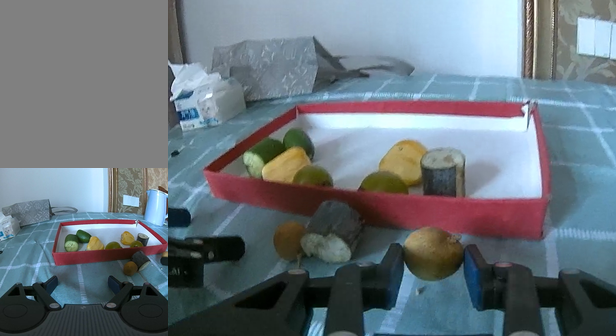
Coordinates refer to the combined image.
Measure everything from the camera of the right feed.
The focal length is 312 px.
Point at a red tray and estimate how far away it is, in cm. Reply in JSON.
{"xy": [467, 214], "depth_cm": 20.1}
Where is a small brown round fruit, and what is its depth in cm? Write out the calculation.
Position in the image: (433, 252)
Endpoints: (433, 227), (433, 280)
Span in the image = 280 - 227 = 53 px
Physical span ≈ 2.5 cm
Distance from the camera = focal length × physical span / span in the image = 312 × 2.5 / 53 = 14.7 cm
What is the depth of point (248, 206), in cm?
25.5
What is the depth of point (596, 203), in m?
0.236
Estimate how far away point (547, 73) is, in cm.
67.2
